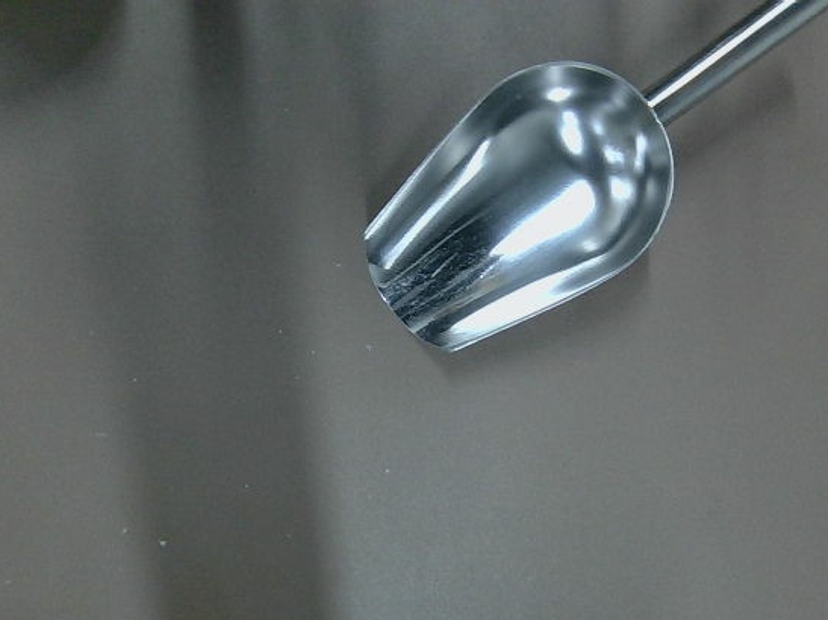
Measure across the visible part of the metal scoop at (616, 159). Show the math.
Physical size ≈ 8.6 cm
Edges: (527, 70), (666, 209)
Apparent size = √((666 - 527)² + (209 - 70)²) = 197 px
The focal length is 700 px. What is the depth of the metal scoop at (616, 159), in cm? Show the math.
Distance from the camera = focal length · physical size / apparent size = 700 · 8.6 / 197 = 30.6 cm
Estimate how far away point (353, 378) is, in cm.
34.9
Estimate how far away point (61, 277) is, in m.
0.336
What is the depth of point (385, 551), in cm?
35.9
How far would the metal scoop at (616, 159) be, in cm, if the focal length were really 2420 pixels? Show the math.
Distance from the camera = focal length · physical size / apparent size = 2420 · 8.6 / 197 = 105.6 cm
